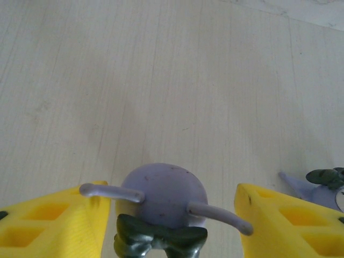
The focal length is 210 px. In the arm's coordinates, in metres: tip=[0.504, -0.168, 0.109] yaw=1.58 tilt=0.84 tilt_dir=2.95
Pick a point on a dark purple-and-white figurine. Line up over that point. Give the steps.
Dark purple-and-white figurine: at (164, 196)
Where the gripper would land: (173, 193)
Error right in the image ≈ -0.007 m
Error up in the image ≈ -0.001 m
Image right, in the arm's axes = (cos(yaw), sin(yaw)) = (cos(1.58), sin(1.58)) = (-0.009, 1.000)
Image up, in the arm's axes = (-sin(yaw), cos(yaw)) = (-1.000, -0.009)
Move = error right × image right + error up × image up = -0.007 × (-0.009, 1.000) + (-0.001) × (-1.000, -0.009) = (0.001, -0.007) m
New position = tip + move = (0.504, -0.168) + (0.001, -0.007) = (0.505, -0.175) m
Length of the move = √(0.001² + (-0.007)²) = 0.007 m
Lined up before moving (within 0.02 m)? 0.007 < 0.02, so yes
